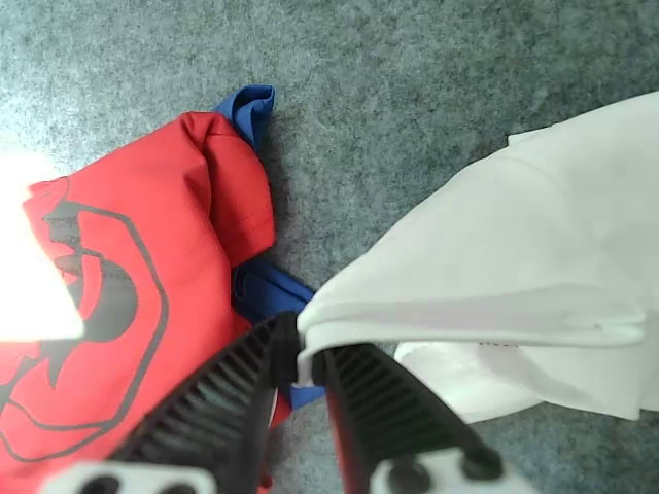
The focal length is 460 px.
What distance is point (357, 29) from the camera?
22.3 cm

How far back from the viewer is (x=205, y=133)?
20.8 cm

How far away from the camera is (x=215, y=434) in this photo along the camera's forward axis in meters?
0.086

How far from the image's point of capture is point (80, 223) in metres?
0.213

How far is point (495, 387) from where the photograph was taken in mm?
193

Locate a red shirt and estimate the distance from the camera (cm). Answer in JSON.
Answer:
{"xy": [114, 298], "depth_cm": 20.7}

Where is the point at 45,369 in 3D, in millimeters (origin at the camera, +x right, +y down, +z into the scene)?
(-125, 54, 207)

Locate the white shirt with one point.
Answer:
[494, 279]

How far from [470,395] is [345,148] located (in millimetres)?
126

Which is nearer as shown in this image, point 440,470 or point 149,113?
point 440,470

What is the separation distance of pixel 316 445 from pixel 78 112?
0.727ft

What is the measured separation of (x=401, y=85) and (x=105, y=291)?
0.543ft

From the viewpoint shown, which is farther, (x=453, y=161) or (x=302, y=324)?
(x=453, y=161)

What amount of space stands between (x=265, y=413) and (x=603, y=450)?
0.185 meters

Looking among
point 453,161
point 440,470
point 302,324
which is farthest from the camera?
point 453,161

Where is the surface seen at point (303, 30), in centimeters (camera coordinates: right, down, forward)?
(-1.2, -10.7, 22.8)

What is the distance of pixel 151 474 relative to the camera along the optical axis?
7.1cm

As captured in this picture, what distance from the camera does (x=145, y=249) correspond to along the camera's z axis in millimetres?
203

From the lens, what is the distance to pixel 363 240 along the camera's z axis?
22.8 cm

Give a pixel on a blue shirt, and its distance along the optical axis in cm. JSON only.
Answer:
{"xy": [263, 289], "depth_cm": 23.5}
